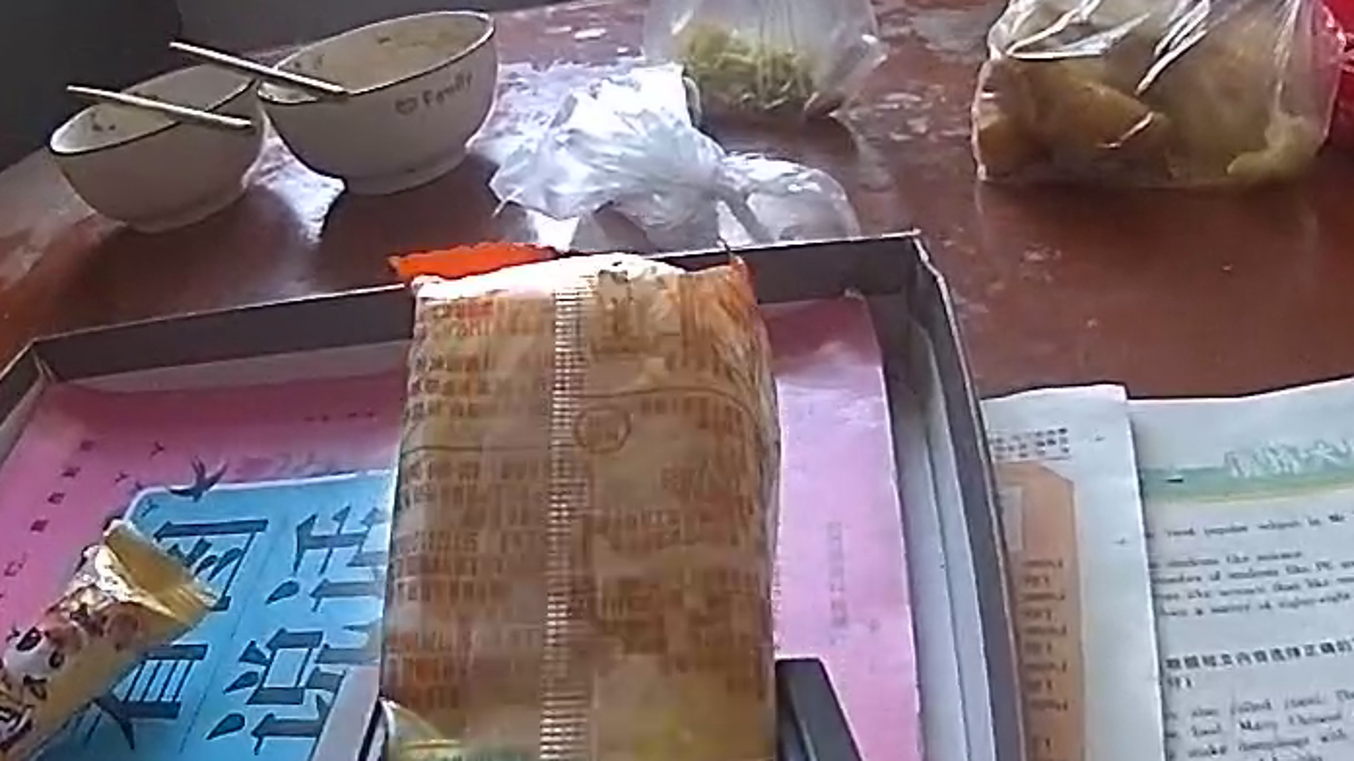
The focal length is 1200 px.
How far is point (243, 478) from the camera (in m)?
0.35
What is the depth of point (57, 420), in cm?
38.6
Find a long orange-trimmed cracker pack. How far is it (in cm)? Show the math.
Position in the image: (583, 581)
Endpoints: (384, 627), (773, 620)
Span in pixels = sqrt((773 - 384)^2 + (627 - 620)^2) = 389 px
True span: about 3.8 cm
Distance from the camera = focal length * true span / span in pixels = 1200 * 3.8 / 389 = 11.7 cm
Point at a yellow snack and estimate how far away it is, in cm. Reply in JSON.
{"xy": [22, 699], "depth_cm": 25.1}
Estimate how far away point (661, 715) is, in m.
0.11
